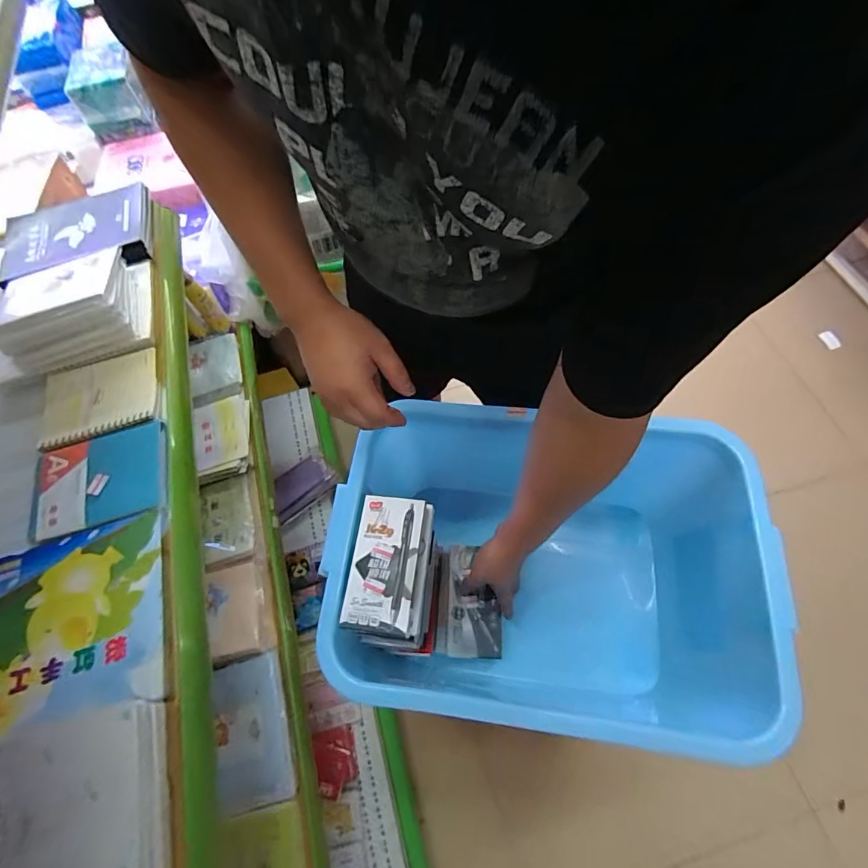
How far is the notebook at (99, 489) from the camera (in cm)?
51.1
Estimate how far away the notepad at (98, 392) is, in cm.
56.3
